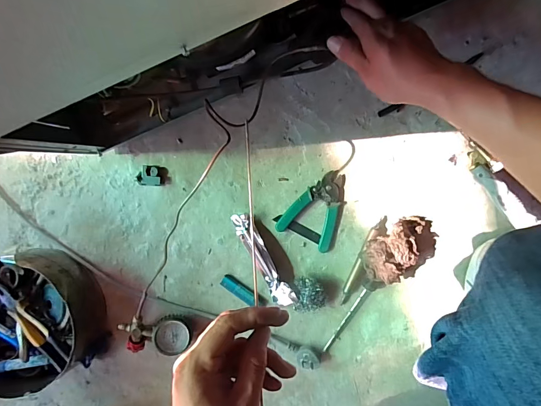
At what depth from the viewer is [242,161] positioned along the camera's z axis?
598 mm

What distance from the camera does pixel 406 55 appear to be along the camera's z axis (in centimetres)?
36.2

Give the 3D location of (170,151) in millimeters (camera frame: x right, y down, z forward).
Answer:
(-175, -90, 608)

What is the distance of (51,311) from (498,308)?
663 millimetres

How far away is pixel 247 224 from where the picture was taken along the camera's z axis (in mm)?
587

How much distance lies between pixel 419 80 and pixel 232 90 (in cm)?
27.4

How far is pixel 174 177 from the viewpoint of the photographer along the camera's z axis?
1.999 feet

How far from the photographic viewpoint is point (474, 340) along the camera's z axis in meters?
0.205

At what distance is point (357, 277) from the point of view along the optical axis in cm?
57.9

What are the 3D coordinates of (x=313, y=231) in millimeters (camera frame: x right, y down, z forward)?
(73, 48, 584)

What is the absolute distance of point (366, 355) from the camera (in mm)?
601

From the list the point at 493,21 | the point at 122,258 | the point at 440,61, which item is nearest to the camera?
the point at 440,61

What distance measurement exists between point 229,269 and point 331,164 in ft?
0.835

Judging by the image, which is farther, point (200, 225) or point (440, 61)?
point (200, 225)

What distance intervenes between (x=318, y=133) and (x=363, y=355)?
1.281ft

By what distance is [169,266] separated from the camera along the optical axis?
2.064ft

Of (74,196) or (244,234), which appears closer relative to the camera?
(244,234)

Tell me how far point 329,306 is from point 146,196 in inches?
14.84

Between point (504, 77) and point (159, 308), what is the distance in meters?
0.693

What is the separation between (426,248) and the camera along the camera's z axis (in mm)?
572

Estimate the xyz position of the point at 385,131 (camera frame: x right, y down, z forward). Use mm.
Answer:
(186, -116, 558)

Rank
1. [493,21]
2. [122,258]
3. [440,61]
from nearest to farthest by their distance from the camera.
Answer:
[440,61] → [493,21] → [122,258]
